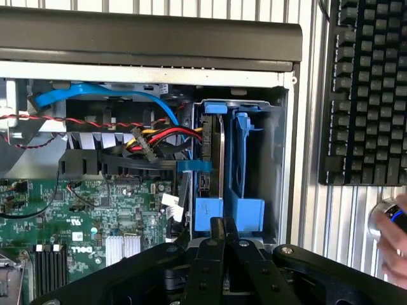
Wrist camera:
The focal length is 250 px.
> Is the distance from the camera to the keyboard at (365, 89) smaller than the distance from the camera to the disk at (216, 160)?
Nope.
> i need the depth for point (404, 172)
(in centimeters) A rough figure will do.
34
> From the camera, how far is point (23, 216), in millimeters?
308
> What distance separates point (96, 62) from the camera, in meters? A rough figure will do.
0.17
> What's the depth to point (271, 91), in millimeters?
184
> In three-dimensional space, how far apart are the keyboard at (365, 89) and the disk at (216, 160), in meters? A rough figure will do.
0.25
